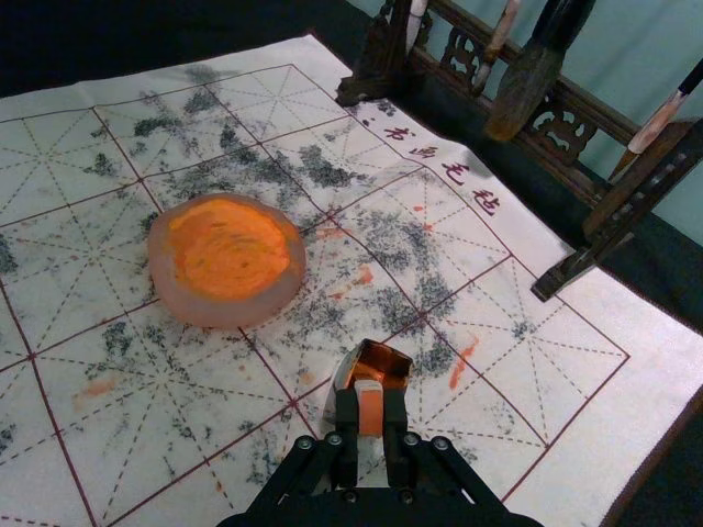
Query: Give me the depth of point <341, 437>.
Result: Maybe 138 mm.
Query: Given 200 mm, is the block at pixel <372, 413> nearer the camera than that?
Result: Yes
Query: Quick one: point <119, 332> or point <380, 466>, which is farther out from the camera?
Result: The farther one is point <119, 332>.
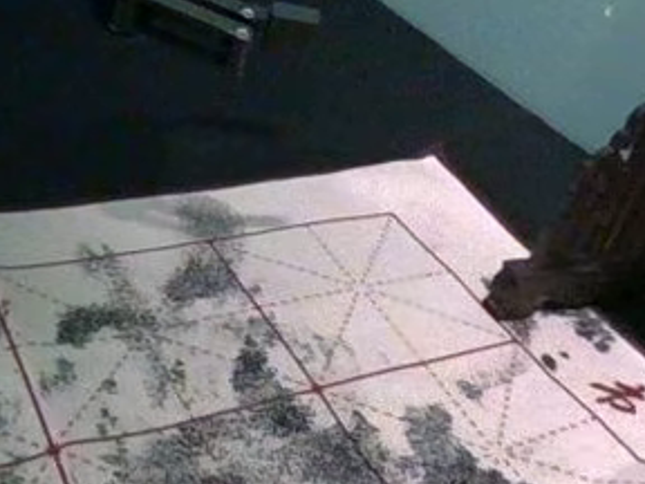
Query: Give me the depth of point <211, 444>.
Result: Maybe 294 mm.
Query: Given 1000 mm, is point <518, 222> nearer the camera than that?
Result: Yes
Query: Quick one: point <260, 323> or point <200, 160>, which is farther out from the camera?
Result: The farther one is point <200, 160>.
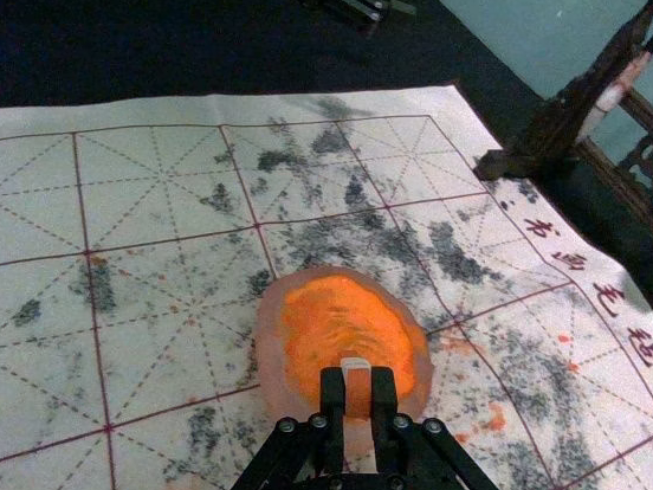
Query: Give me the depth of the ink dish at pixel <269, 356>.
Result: Maybe 233 mm.
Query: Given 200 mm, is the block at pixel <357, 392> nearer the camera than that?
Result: Yes
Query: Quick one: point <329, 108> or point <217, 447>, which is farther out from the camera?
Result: The farther one is point <329, 108>.
